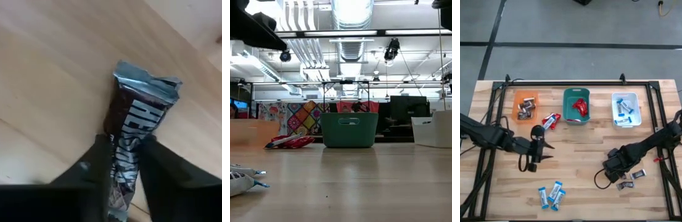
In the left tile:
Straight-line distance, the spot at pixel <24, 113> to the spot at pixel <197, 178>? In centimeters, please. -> about 8.5 cm
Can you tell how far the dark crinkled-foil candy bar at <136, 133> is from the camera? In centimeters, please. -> about 9.3 cm
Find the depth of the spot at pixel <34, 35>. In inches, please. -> about 3.3 in
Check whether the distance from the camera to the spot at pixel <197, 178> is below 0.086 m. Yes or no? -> yes
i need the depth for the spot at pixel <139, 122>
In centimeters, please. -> about 9.0 cm
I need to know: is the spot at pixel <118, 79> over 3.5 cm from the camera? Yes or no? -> yes
